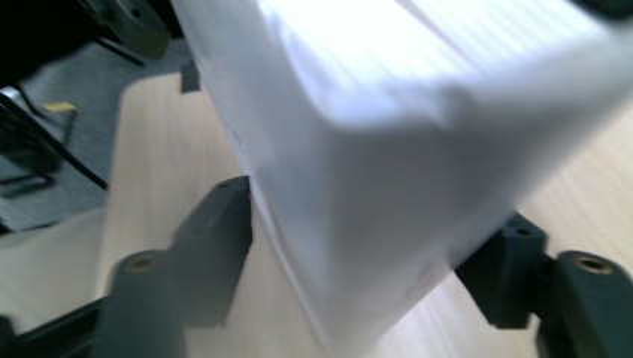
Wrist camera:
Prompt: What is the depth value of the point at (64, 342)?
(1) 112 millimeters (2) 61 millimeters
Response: 2

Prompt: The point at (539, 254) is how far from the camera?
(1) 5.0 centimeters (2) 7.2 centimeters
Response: 2

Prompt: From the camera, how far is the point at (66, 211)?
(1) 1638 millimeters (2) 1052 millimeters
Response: 2

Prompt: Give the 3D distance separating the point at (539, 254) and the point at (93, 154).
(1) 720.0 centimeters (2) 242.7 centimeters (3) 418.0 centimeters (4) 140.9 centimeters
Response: 4

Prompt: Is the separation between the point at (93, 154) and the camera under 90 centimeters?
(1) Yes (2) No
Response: 2

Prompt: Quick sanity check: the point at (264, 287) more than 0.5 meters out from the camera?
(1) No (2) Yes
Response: 1

